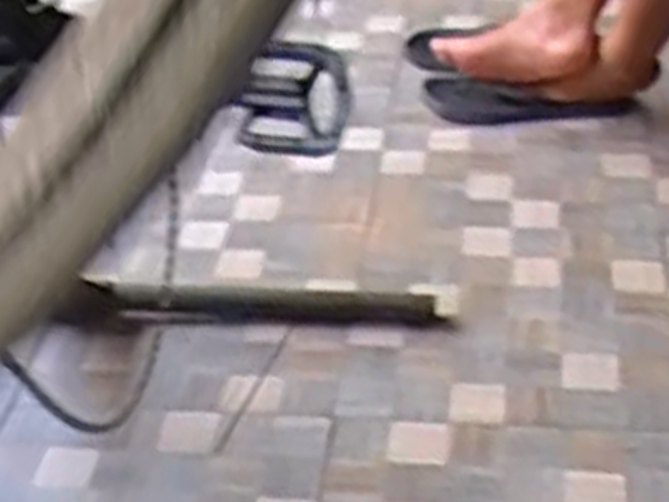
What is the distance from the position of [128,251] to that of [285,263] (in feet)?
0.730

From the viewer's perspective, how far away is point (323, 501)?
146.9 cm

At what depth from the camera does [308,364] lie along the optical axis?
1662 millimetres

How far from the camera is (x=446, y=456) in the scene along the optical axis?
5.013 feet

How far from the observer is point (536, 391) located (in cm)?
160.8

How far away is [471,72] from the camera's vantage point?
2189 mm

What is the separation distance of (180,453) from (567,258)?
590mm

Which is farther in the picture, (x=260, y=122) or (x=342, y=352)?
(x=342, y=352)

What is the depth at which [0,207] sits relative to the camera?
0.310 m

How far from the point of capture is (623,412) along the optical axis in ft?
5.175

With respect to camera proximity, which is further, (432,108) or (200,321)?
(432,108)

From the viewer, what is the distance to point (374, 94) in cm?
219.6

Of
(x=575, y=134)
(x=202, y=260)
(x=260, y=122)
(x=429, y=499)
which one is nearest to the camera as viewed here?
(x=260, y=122)

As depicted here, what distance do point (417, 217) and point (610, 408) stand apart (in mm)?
469

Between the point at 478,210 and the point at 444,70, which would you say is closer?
the point at 478,210

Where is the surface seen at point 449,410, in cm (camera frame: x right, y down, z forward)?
(13.6, 18.9, 160.0)

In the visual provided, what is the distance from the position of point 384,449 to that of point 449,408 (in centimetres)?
10.6

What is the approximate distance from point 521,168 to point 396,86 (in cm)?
31.1

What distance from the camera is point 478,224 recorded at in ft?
6.218

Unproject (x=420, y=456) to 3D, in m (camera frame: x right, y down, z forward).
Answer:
(0.097, 0.233, 1.528)

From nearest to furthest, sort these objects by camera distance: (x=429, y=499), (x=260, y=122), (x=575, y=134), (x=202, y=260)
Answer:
1. (x=260, y=122)
2. (x=429, y=499)
3. (x=202, y=260)
4. (x=575, y=134)

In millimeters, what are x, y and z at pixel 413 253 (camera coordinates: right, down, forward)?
(110, 4, 1865)

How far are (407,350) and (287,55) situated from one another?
66.6 cm
